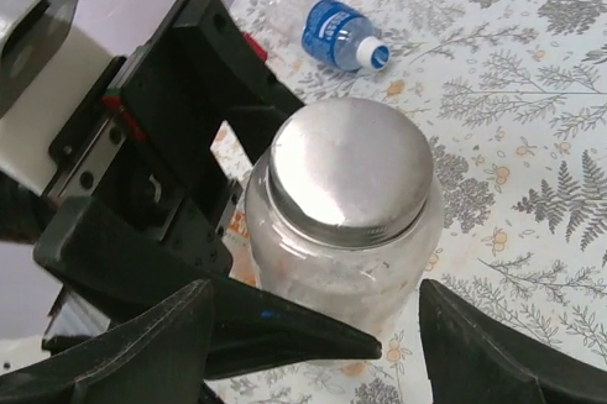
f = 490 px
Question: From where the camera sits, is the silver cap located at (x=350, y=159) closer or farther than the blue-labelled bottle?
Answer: closer

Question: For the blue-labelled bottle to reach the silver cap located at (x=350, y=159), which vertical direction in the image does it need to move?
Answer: down

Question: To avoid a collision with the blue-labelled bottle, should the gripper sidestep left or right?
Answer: left

